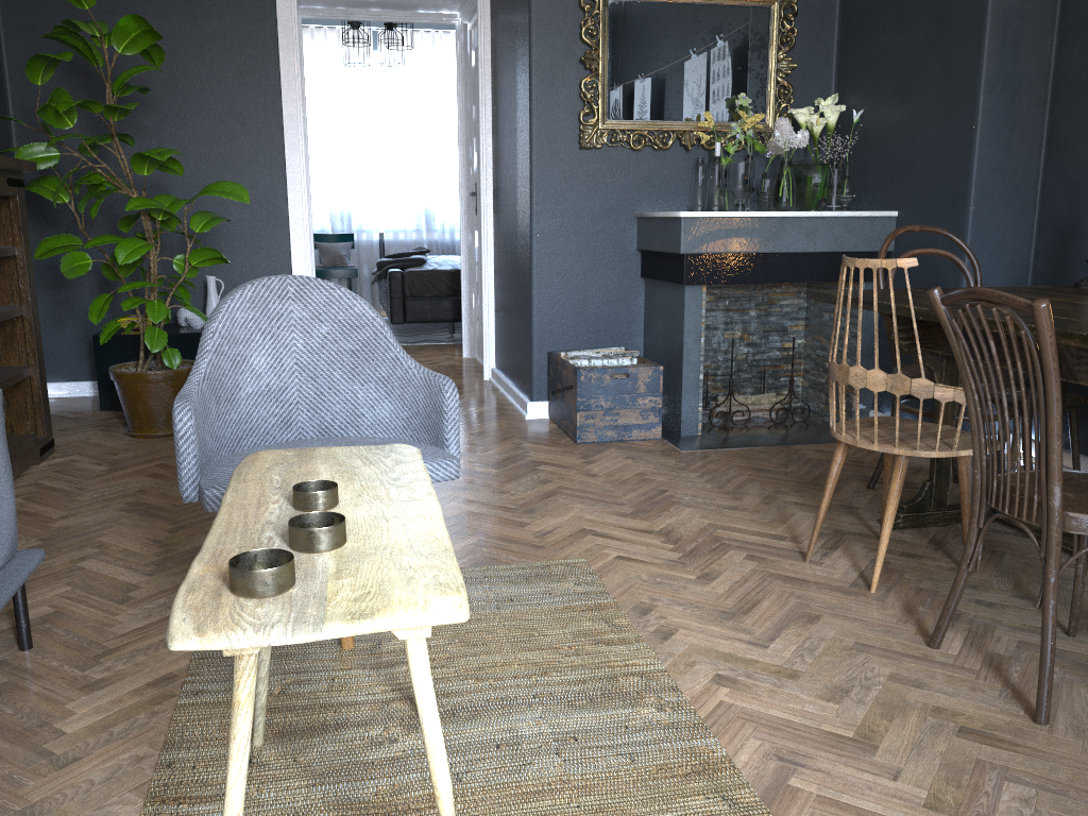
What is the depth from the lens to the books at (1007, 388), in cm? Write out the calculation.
Edge pixels: (981, 386), (1040, 388)
Actual size across the line of sight: about 21.8 cm
Apparent size = sqrt((1040 - 981)^2 + (388 - 386)^2) = 59 px
Focal length: about 940 px
Depth = focal length * actual size / apparent size = 940 * 21.8 / 59 = 347.3 cm
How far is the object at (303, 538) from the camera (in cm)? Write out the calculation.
Edge pixels: (337, 483), (239, 596)
Actual size across the line of sight: about 19.0 cm
Apparent size = sqrt((337 - 239)^2 + (596 - 483)^2) = 150 px
Depth = focal length * actual size / apparent size = 940 * 19.0 / 150 = 119.1 cm
